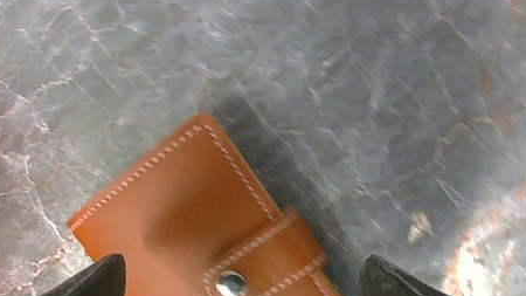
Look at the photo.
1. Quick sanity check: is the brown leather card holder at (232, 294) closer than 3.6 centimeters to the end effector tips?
Yes.
